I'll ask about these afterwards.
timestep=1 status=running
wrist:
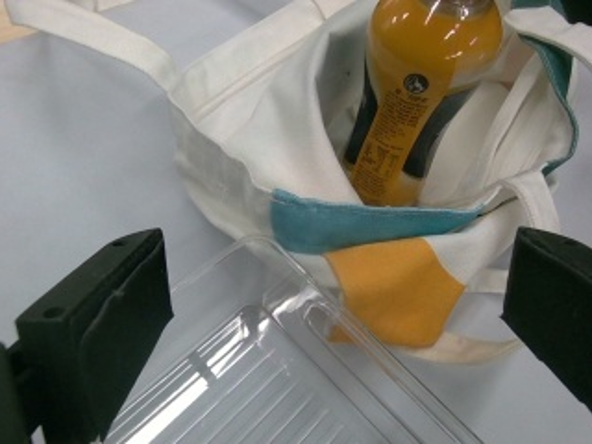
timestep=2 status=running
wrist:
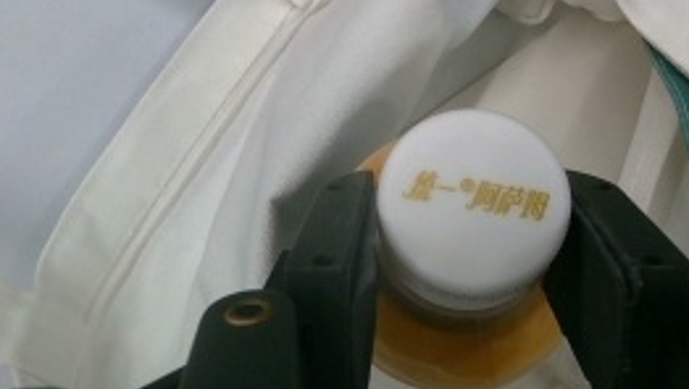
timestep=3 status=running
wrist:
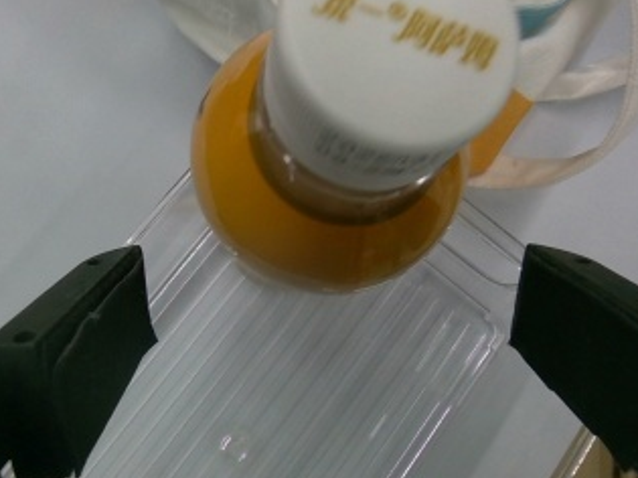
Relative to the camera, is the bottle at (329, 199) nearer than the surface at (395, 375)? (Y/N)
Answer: Y
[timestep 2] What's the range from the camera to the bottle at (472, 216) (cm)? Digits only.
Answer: 8.8
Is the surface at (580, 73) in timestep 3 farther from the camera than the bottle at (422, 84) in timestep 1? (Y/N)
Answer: Y
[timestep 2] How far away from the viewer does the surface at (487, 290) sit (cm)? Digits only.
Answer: 8.5
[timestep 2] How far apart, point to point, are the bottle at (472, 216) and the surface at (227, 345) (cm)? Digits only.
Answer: 4.2
